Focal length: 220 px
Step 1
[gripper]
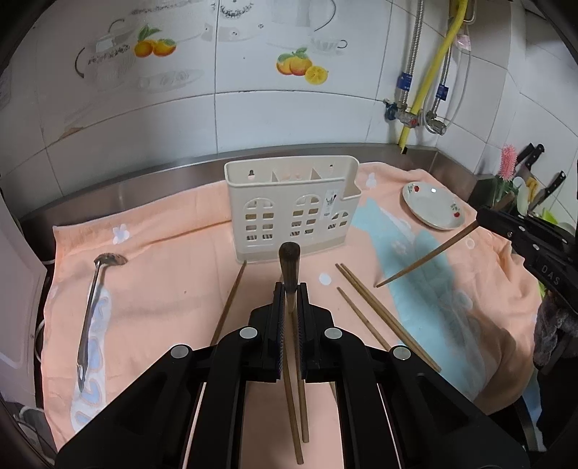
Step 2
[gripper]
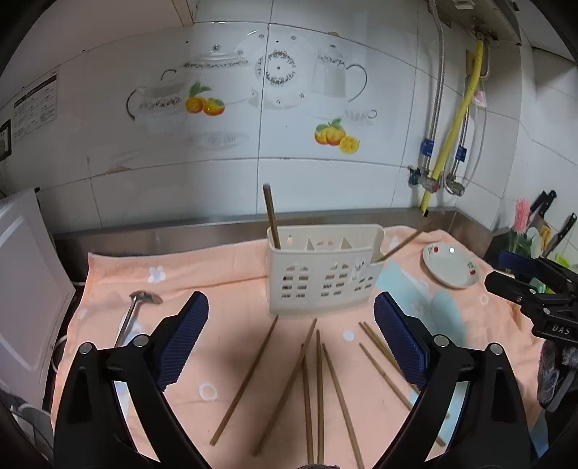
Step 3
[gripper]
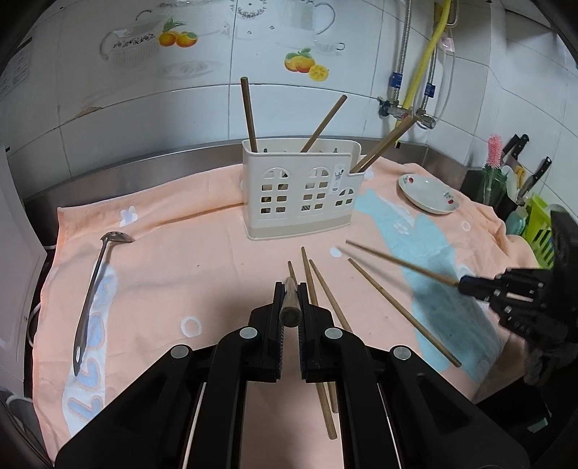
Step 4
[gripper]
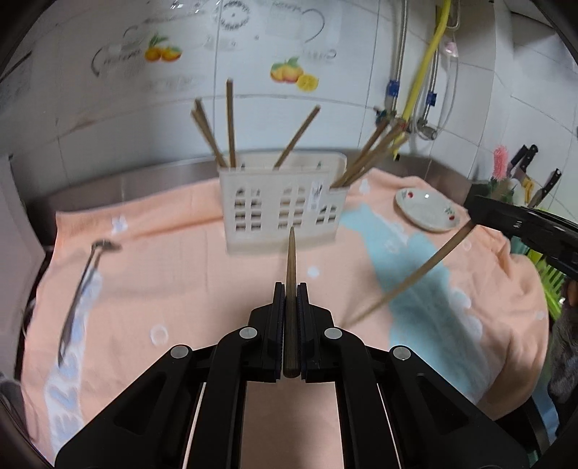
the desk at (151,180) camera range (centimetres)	33.5
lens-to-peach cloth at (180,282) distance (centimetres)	28.3
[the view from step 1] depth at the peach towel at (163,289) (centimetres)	28.0
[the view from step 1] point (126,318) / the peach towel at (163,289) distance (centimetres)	7.4
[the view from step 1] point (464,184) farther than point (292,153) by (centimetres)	10.7
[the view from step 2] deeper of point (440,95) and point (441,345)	point (440,95)
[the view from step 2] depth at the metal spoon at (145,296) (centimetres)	31.1
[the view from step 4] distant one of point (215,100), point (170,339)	point (215,100)
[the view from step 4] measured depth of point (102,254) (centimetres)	27.4
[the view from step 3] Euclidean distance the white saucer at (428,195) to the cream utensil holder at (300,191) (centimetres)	43.7
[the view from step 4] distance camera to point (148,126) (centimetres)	29.7
